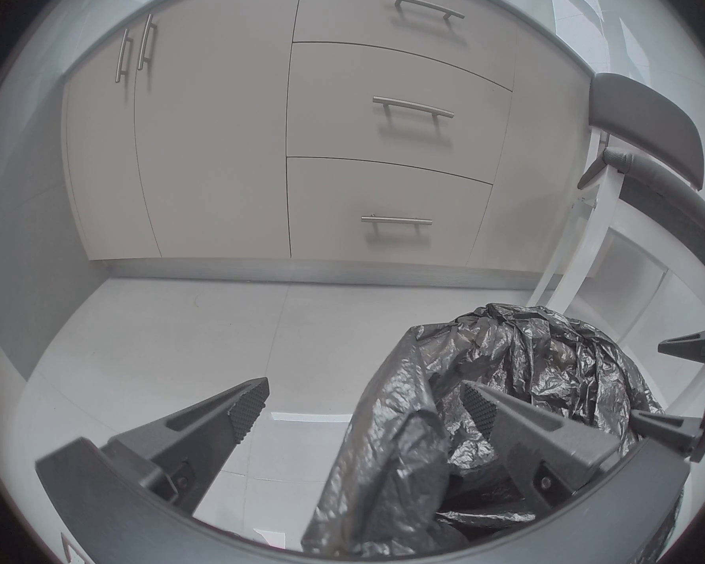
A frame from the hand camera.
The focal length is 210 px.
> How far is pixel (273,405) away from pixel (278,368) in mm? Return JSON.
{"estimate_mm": 72}
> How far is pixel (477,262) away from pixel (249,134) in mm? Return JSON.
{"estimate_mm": 612}
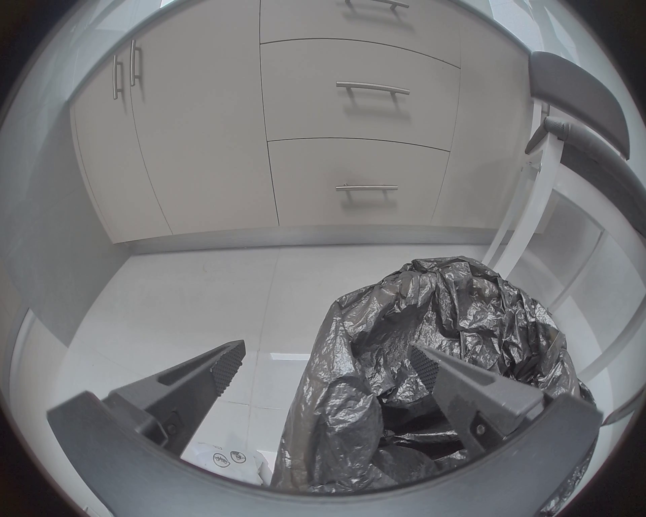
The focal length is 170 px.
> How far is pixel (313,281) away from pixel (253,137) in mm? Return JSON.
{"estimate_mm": 380}
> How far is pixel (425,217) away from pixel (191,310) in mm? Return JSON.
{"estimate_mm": 705}
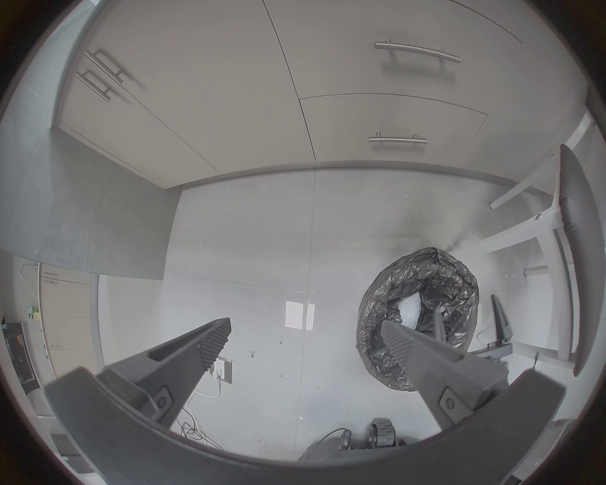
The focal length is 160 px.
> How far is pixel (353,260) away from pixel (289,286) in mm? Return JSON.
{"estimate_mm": 226}
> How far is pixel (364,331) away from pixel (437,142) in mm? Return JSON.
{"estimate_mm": 494}
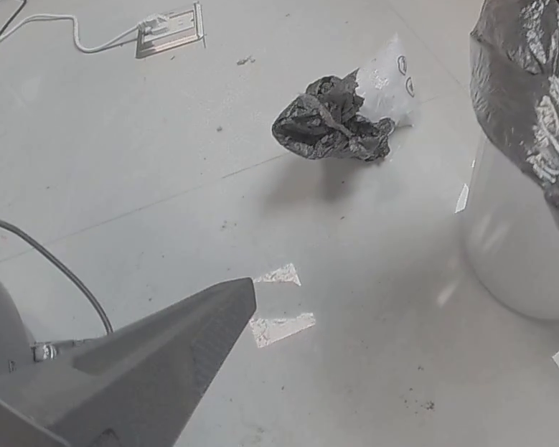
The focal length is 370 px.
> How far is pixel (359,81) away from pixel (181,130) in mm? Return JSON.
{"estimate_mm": 248}
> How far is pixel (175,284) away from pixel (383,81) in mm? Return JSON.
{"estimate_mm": 304}
